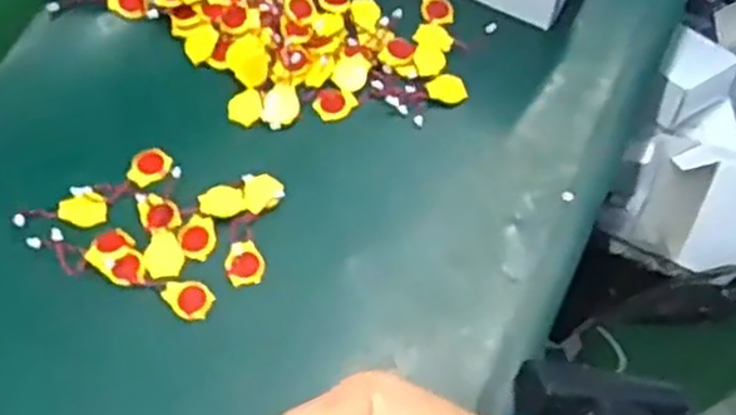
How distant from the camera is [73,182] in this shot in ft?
1.601

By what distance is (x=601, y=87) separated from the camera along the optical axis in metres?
0.530

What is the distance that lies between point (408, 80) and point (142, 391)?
239 millimetres

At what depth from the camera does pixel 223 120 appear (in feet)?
1.694

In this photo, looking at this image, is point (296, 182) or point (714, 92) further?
point (714, 92)

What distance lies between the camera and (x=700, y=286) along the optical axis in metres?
0.623

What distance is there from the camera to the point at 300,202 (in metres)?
0.493

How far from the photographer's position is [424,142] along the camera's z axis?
52.0 cm

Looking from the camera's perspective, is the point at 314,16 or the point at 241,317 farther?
the point at 314,16

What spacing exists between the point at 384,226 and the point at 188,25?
18.0 centimetres

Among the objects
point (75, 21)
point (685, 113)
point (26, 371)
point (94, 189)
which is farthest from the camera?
point (685, 113)

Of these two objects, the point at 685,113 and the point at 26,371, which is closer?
the point at 26,371

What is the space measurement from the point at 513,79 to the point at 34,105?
0.289 metres

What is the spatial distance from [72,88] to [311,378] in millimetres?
226

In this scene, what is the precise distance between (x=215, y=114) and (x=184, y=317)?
0.426 ft

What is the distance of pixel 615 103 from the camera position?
52.8cm

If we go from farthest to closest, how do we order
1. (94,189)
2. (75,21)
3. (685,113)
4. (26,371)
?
1. (685,113)
2. (75,21)
3. (94,189)
4. (26,371)

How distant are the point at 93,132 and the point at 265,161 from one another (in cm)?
10.1

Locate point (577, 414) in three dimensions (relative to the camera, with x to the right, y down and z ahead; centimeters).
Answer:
(8.5, 8.4, 35.0)

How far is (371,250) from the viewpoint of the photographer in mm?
490

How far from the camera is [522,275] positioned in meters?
0.479

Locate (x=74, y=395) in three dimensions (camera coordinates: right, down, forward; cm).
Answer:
(-14.6, 9.4, 43.7)

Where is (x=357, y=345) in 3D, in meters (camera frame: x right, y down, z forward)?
(-0.005, 0.074, 0.466)
